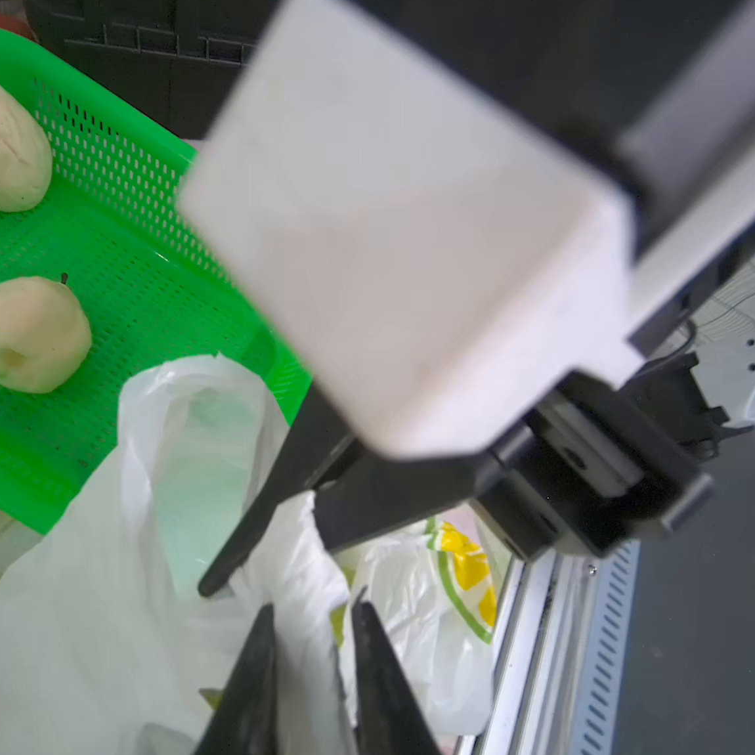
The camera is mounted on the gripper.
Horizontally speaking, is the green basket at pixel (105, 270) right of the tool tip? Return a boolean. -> False
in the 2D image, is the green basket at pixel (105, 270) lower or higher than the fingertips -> In the 2D image, the green basket at pixel (105, 270) appears higher than the fingertips.
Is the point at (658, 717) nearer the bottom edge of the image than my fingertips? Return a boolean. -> True.
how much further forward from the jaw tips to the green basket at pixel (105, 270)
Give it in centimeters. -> About 32.4 cm along the axis.
